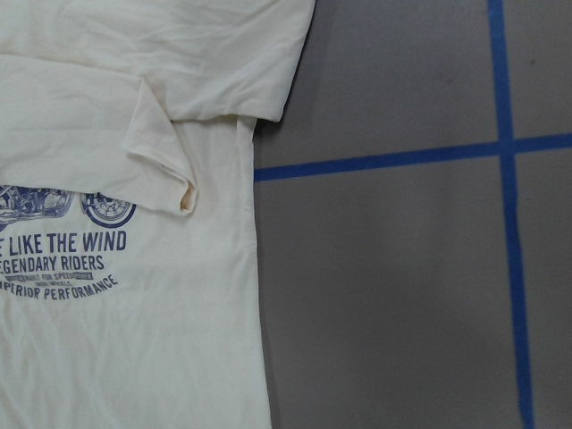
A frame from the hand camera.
Order point (516, 383) and point (114, 265) by distance to the camera: which is closest? Point (516, 383)
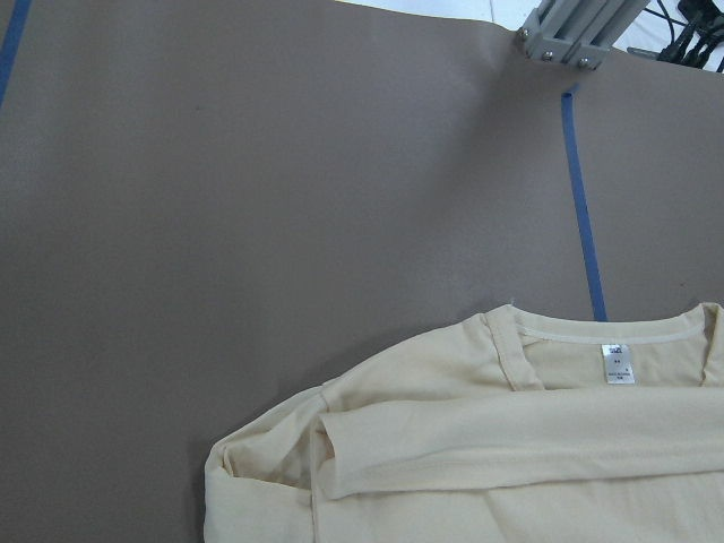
Order point (514, 50) and point (165, 299) by distance to the camera: which is closest? Point (165, 299)
